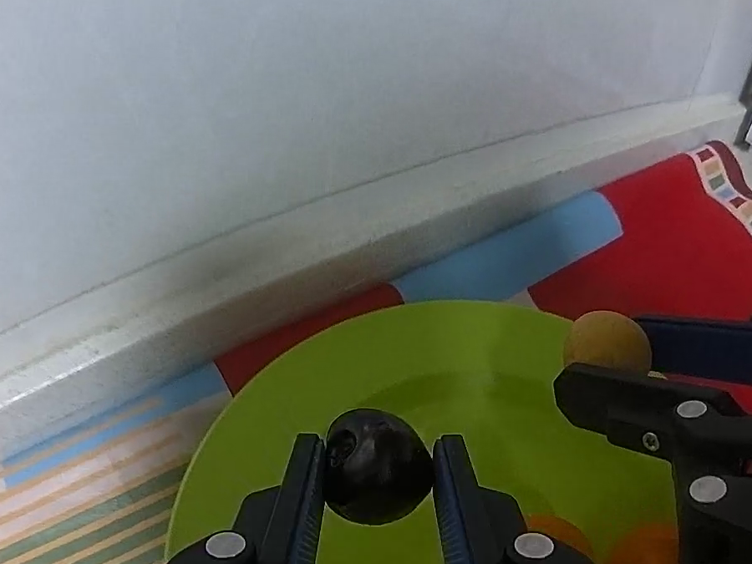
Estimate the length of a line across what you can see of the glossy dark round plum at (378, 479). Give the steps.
True size ≈ 2.6 cm
Edges: (378, 410), (378, 524)
Size in pixels = 524 − 410 = 114 px
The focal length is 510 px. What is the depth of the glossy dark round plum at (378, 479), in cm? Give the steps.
Depth = focal length × true size / size in pixels = 510 × 2.6 / 114 = 11.6 cm
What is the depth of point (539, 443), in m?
0.20
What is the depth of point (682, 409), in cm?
9.5
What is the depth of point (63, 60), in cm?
11.0
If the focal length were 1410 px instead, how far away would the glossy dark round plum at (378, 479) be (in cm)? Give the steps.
Depth = focal length × true size / size in pixels = 1410 × 2.6 / 114 = 32.2 cm
